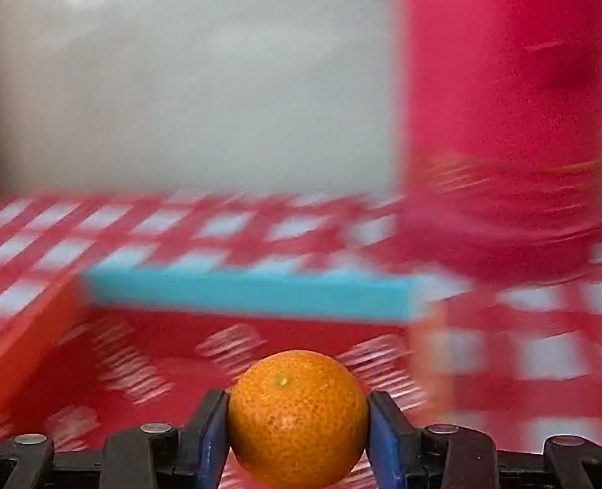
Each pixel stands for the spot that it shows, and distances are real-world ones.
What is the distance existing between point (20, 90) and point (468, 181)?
45.0 centimetres

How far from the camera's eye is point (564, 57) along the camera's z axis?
0.864ft

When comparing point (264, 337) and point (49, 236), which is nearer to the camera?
point (264, 337)

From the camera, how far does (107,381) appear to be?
271mm

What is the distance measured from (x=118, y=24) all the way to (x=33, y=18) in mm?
100

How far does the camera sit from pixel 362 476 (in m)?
0.217

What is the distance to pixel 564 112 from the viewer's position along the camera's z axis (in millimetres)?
284

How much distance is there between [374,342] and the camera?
254mm

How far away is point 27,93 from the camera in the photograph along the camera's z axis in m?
0.521

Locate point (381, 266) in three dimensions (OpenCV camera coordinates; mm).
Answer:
(51, 14, 358)

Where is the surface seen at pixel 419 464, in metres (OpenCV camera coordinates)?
(0.022, 0.041, 0.099)

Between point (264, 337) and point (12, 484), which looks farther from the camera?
point (264, 337)

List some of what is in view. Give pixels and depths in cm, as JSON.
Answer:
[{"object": "shallow box", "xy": [10, 374], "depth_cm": 20.9}, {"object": "mandarin", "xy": [297, 421], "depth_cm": 12.2}]

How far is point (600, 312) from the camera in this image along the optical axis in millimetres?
301

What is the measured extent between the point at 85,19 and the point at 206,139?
16.5 cm

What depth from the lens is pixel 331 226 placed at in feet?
1.341

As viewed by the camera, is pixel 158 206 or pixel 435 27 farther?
pixel 158 206

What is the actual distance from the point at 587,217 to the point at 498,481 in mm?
287
